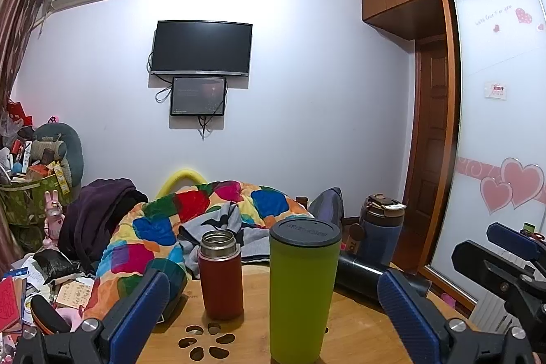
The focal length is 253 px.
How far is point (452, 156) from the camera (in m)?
1.300
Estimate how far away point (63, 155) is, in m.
1.357
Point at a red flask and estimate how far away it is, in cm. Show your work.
Position in the image: (221, 276)
Edges: (200, 277), (242, 274)
Size in pixels = sqrt((242 - 200)^2 + (277 - 274)^2) = 42 px
Actual size: about 5.8 cm
Distance = focal length * actual size / size in pixels = 253 * 5.8 / 42 = 34.9 cm
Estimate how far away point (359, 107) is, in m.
2.182
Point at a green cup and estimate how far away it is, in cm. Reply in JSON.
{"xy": [301, 294], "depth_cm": 21.4}
